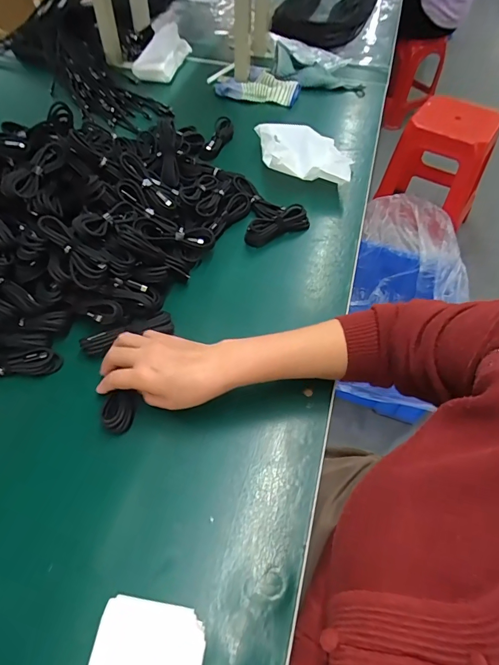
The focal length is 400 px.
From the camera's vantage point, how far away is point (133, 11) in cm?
102.4

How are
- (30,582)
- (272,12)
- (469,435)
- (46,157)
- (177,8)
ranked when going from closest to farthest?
(469,435), (30,582), (46,157), (272,12), (177,8)

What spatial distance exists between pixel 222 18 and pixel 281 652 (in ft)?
4.843

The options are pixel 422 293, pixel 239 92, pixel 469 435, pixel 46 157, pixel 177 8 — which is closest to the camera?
pixel 469 435

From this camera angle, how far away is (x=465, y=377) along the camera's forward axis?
30.4cm

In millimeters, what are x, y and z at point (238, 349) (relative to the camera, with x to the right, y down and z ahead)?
(-12, 17, 409)

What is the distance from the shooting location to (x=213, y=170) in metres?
0.705

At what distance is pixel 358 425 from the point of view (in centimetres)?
122.1

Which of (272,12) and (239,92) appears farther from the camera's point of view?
(272,12)

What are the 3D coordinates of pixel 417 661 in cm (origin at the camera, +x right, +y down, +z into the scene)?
(8.3, 16.3, 19.6)

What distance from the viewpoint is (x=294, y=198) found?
2.421 ft

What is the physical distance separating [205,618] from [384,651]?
18.1 cm

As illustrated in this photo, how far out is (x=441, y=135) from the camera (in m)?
1.465

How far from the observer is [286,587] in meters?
0.350

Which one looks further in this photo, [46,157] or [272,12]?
[272,12]

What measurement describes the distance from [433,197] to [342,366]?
2130 mm

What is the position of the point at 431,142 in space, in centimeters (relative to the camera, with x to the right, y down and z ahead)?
(71.1, -74.0, 154.1)

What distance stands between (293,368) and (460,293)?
113.6 centimetres

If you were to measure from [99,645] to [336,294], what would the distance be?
0.475 meters

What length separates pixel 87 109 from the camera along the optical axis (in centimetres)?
84.2

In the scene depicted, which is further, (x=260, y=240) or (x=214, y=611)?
(x=260, y=240)

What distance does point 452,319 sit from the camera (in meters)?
0.344

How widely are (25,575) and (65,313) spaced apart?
28.6 cm
